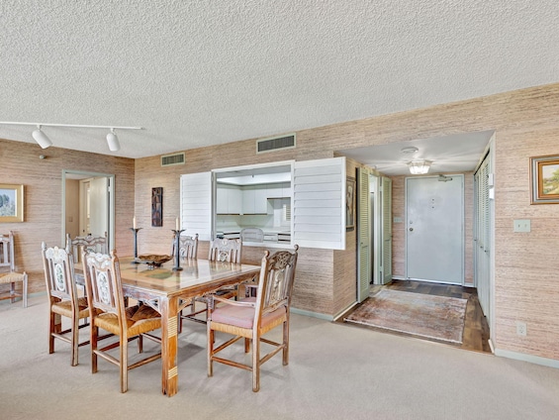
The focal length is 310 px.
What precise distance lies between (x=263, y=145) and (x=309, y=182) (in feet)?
3.13

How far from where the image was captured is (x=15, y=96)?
275 centimetres

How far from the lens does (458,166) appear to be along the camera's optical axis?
5075 millimetres

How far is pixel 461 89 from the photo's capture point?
2.80 m

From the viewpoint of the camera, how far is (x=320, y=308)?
393 cm

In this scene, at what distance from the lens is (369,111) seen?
3.37m

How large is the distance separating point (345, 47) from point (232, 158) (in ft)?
9.53

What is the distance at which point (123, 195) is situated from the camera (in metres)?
5.85

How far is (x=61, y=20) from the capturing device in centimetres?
169

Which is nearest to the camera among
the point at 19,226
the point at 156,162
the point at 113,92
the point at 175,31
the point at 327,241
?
the point at 175,31

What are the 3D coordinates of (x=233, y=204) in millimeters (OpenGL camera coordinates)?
(-986, 116, -6642)

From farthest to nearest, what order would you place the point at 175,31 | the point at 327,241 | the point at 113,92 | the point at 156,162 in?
the point at 156,162
the point at 327,241
the point at 113,92
the point at 175,31

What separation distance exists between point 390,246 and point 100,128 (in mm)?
5303

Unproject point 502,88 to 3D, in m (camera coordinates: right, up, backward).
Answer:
(1.95, 1.06, -2.79)

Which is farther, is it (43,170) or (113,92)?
(43,170)

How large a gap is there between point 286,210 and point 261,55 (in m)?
4.42

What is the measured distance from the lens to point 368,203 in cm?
500

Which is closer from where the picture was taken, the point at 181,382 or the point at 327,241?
the point at 181,382

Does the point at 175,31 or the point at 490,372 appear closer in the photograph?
the point at 175,31

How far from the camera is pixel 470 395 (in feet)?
7.51

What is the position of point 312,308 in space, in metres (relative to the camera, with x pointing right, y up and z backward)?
(0.41, -1.26, -3.98)

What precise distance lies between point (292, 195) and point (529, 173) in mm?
2402

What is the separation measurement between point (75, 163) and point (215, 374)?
4520 millimetres
